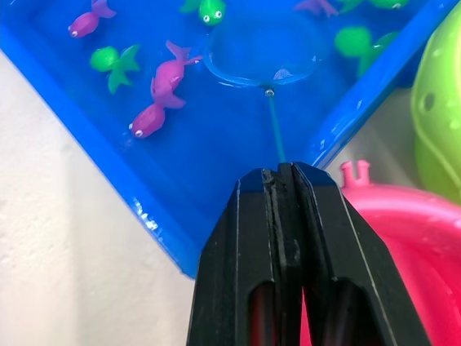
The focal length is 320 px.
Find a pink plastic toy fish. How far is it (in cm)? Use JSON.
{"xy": [84, 25], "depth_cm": 22.5}
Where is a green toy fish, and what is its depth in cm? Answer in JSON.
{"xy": [206, 1], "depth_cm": 20.8}
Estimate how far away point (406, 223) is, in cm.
11.0
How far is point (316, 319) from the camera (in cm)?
6.3
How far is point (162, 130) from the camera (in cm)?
19.9
